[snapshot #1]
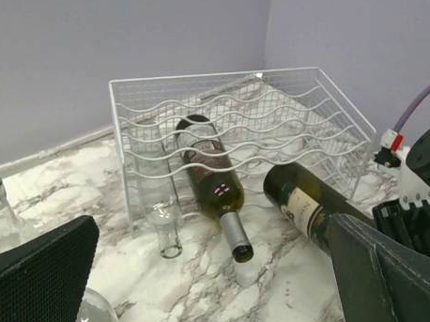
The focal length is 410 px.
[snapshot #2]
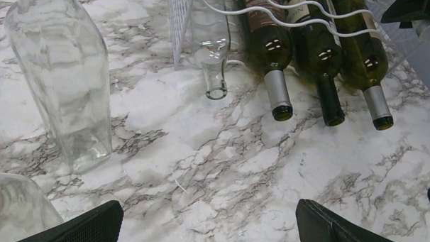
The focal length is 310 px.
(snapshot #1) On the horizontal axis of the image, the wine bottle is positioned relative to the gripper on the right.
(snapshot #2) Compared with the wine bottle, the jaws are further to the left in the image.
